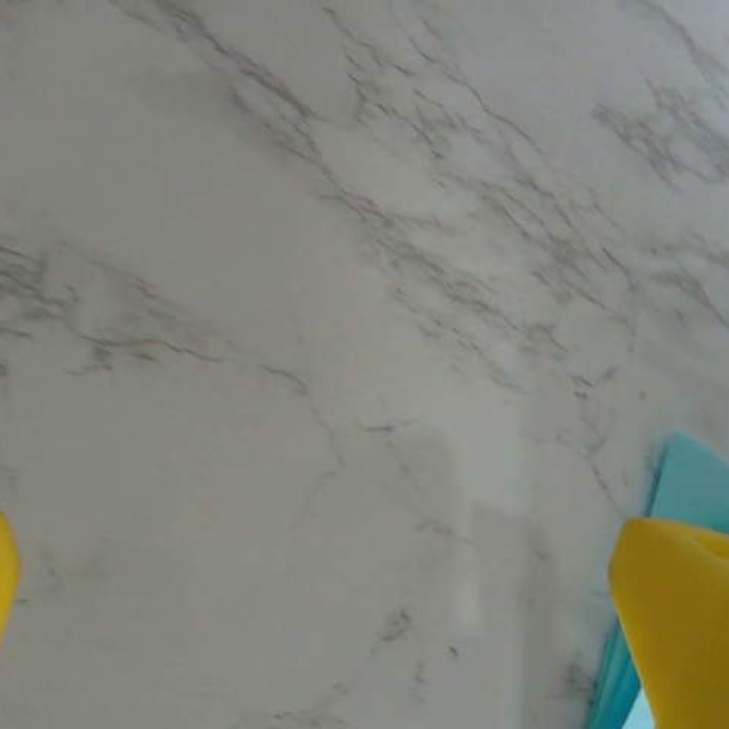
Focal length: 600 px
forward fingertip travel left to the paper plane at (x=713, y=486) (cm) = 15.2
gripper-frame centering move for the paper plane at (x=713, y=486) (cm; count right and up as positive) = 19.1, -11.9
